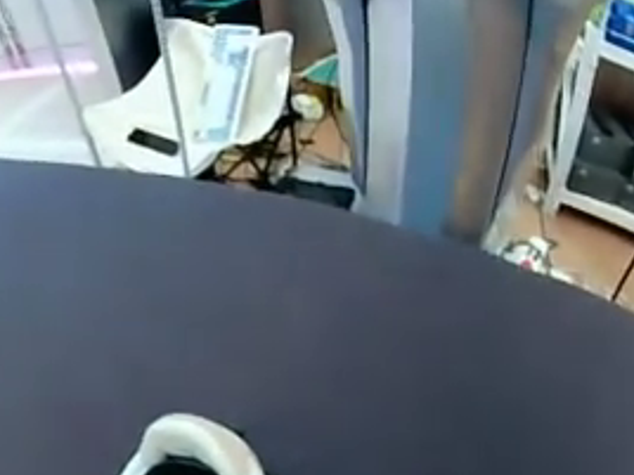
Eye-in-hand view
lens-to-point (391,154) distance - 79.8 centimetres
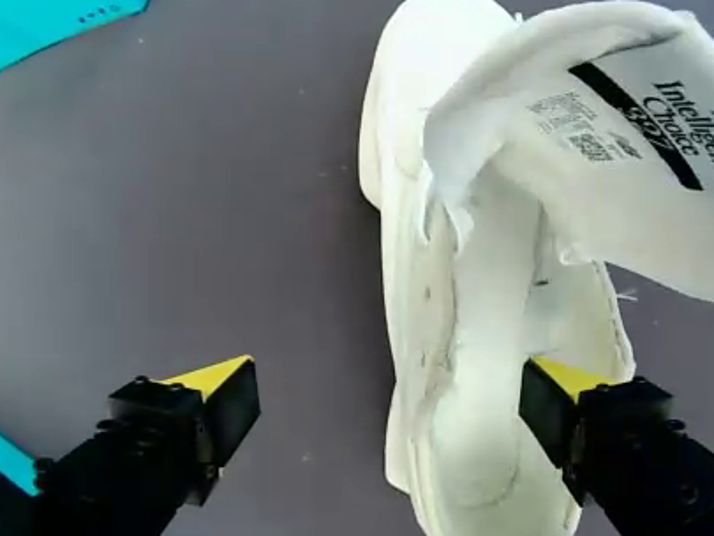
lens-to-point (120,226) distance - 21.4 centimetres
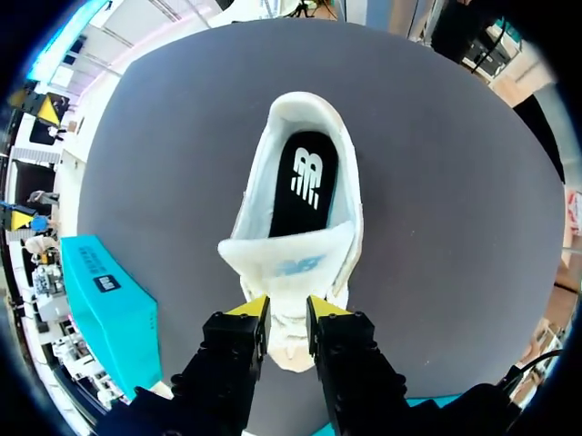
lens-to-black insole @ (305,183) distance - 18.7 centimetres
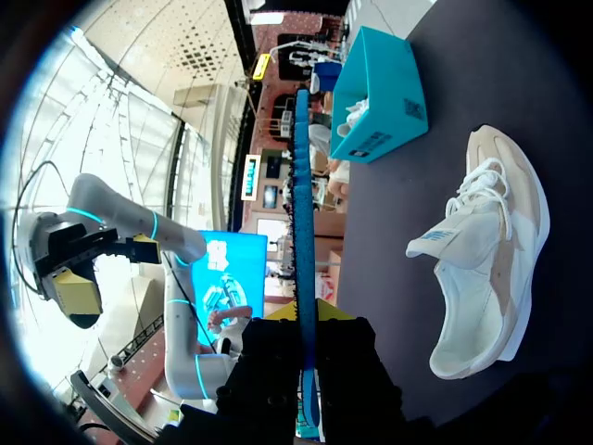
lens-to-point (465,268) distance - 9.4 centimetres
